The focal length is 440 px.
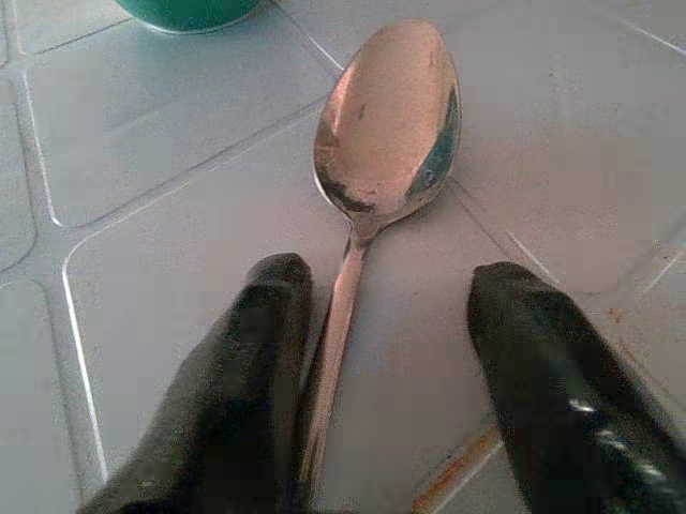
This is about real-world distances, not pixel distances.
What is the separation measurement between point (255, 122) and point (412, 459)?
11.0cm

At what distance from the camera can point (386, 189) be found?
0.12 meters

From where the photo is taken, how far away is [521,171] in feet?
0.40

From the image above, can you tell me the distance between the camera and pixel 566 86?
5.61 inches

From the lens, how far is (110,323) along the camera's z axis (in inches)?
4.13

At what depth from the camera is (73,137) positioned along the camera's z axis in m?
0.14

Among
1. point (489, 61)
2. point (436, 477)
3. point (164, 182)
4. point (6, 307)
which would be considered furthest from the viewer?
point (489, 61)

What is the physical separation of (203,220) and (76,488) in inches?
2.66

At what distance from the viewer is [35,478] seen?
0.09 m

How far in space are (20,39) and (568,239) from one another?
0.22m

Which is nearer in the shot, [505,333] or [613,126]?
[505,333]

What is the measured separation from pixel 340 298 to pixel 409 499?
0.142 ft

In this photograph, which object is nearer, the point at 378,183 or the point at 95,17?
the point at 378,183

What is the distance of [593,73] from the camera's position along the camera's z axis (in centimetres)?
14.6

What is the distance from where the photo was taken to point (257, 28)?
0.577 feet

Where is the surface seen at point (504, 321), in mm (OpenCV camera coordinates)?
(31, 14, 84)

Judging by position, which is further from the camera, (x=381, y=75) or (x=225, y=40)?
(x=225, y=40)

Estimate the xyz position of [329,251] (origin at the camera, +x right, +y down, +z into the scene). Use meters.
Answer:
(-0.004, 0.000, 0.111)

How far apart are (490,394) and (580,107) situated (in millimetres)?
98

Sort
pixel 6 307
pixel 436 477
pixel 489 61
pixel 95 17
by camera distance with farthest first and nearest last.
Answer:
1. pixel 95 17
2. pixel 489 61
3. pixel 6 307
4. pixel 436 477

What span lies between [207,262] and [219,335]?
45 mm

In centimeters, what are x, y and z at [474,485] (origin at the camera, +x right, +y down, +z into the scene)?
(2.4, 4.4, 8.1)

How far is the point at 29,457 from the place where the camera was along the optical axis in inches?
3.49
